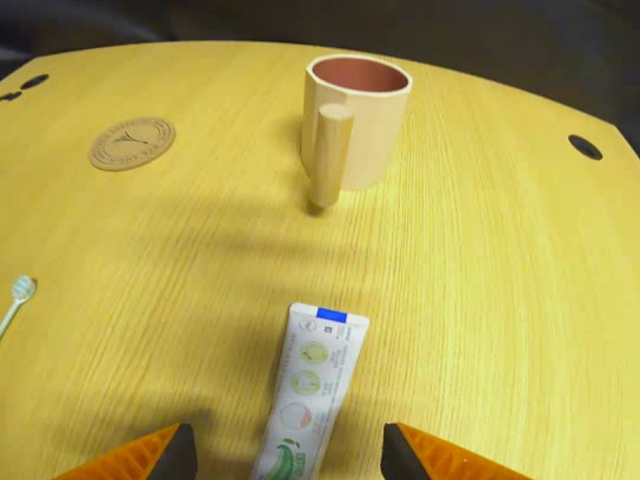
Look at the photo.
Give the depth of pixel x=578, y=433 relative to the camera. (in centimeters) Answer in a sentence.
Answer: The estimated depth of pixel x=578, y=433 from the camera is 18.5 centimeters.
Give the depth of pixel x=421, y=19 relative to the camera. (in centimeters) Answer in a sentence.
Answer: The estimated depth of pixel x=421, y=19 from the camera is 43.6 centimeters.
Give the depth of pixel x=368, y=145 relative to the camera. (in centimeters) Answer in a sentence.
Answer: The estimated depth of pixel x=368, y=145 from the camera is 27.3 centimeters.
